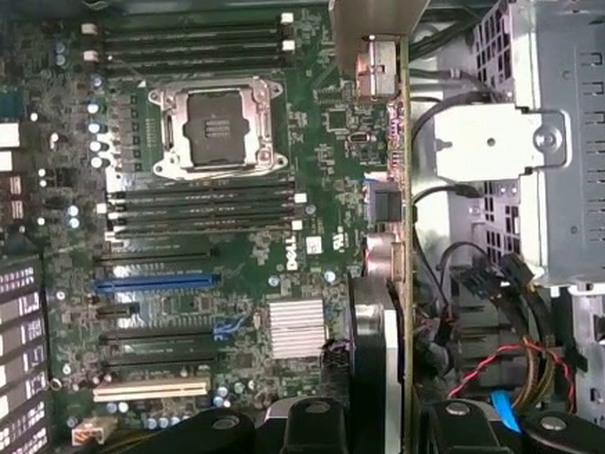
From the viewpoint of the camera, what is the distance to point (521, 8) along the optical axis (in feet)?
1.009

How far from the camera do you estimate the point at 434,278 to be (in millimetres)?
411

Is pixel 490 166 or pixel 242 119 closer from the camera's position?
pixel 490 166

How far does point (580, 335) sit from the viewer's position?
346mm

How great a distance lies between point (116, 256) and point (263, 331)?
12.8cm

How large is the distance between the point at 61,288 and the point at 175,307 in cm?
8.9

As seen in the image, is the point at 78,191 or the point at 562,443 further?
the point at 78,191

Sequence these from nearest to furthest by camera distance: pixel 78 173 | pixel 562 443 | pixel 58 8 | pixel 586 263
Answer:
pixel 562 443 < pixel 586 263 < pixel 58 8 < pixel 78 173

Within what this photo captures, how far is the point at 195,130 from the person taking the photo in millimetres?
426

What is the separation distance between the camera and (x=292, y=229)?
428 mm

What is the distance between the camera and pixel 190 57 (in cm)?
42.3

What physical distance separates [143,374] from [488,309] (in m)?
0.268

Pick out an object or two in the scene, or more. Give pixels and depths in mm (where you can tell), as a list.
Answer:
- gpu (399, 224)
- motherboard (244, 183): 427 mm
- drive cage (576, 141): 335 mm

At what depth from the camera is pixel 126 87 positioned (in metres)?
0.428

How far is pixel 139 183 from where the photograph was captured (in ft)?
1.418

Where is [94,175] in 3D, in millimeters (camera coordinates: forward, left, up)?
(434, 159, 40)

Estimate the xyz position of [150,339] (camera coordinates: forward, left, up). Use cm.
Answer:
(44.0, 11.8, -8.8)

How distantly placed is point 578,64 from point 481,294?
0.526 feet
